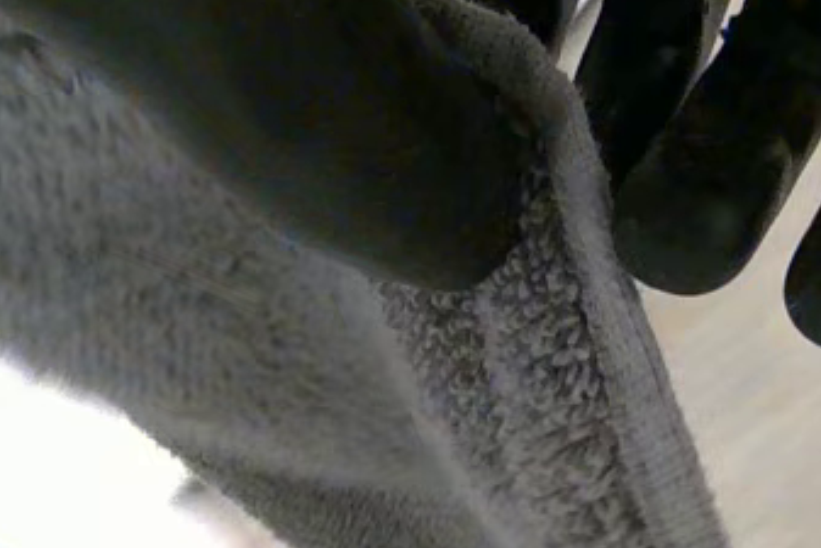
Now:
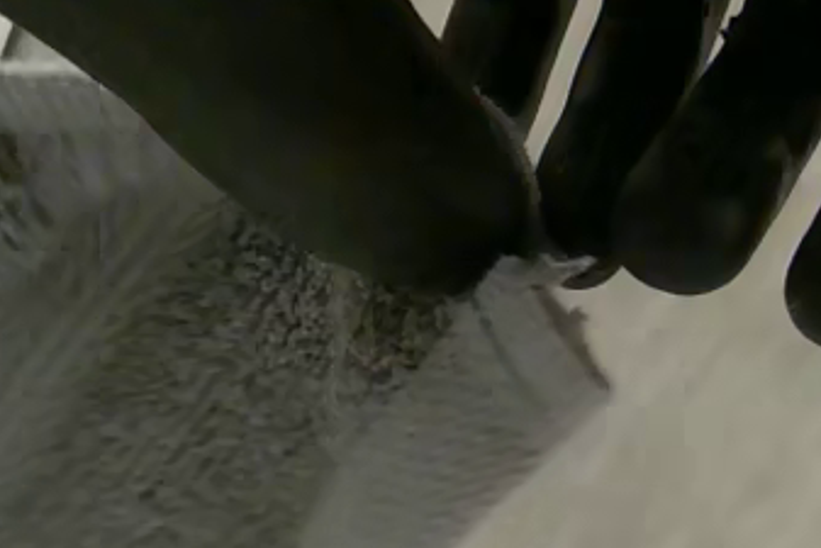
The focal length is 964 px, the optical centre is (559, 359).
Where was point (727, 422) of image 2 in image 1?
out of view
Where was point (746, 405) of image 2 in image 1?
out of view
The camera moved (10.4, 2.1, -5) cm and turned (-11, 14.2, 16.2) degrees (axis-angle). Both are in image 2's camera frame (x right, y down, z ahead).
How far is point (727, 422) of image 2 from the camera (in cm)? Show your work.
Match in image 1: out of view, so can't triangulate
Estimated depth ≈ 61.8 cm
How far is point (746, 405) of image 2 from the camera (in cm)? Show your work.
Match in image 1: out of view, so can't triangulate
Estimated depth ≈ 61.5 cm
